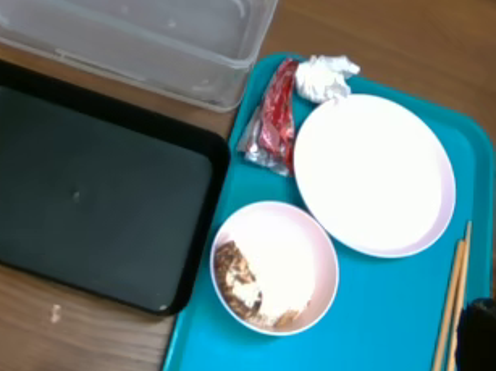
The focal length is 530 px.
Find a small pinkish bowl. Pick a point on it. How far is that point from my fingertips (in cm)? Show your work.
Where the fingertips would meet: pixel (204, 319), depth ≈ 9.5 cm
Small pinkish bowl: pixel (270, 221), depth ≈ 50.9 cm
Forward = object depth - fingertip depth = 50.9 - 9.5 = 41.4 cm
Right of the fingertips ≈ 5.9 cm
Down from the fingertips ≈ 5.1 cm
Distance = sqrt(forward^2 + right^2 + down^2) = sqrt(41.4^2 + 5.9^2 + 5.1^2) = 42.1 cm
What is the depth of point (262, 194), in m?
0.552
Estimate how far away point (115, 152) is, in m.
0.541
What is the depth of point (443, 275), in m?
0.553
